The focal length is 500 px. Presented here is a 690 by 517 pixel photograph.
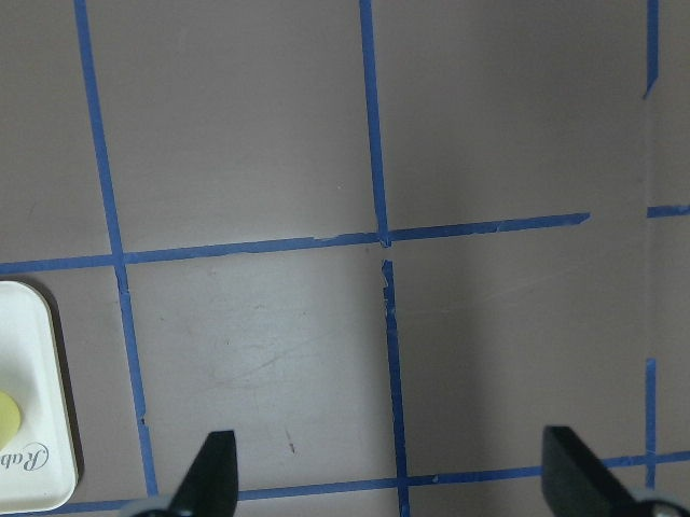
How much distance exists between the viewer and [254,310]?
0.459m

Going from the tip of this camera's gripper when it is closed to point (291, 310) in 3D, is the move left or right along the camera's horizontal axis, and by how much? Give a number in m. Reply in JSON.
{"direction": "left", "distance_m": 0.064}

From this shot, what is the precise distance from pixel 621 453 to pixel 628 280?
172 millimetres

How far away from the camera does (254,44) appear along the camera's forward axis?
1.396 ft

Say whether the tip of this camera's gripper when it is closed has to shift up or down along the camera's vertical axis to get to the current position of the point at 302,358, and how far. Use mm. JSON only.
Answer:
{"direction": "down", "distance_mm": 34}

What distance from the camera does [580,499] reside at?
122 millimetres

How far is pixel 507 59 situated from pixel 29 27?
408 mm

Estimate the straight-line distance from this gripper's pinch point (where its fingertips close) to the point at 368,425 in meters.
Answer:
0.332

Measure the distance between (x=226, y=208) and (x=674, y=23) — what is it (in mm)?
419

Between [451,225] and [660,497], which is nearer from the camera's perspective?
[451,225]

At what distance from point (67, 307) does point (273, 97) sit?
267 millimetres

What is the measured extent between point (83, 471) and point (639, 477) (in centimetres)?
54.1

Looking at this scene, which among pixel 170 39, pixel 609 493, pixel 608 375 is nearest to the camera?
pixel 609 493

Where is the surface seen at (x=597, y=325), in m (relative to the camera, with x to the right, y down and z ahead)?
(0.232, 0.061, 0.464)

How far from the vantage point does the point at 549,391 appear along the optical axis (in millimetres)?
473

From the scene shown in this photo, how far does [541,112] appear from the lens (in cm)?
43.6

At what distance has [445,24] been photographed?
0.425 m

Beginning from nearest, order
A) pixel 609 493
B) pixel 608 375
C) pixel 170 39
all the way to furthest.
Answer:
pixel 609 493, pixel 170 39, pixel 608 375

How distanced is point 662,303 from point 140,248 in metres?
0.481

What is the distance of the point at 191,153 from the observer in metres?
0.438

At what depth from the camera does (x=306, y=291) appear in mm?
457

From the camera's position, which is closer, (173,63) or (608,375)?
(173,63)

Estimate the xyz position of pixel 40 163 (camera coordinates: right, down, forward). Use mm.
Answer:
(-270, -86, 438)

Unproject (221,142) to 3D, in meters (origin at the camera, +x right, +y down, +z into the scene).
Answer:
(-0.111, -0.103, 0.437)

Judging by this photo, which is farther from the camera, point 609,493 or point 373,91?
point 373,91

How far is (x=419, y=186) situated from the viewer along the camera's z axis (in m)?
0.444

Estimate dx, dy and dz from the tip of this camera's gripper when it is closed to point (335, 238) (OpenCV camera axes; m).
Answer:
(-0.023, -0.077, 0.290)
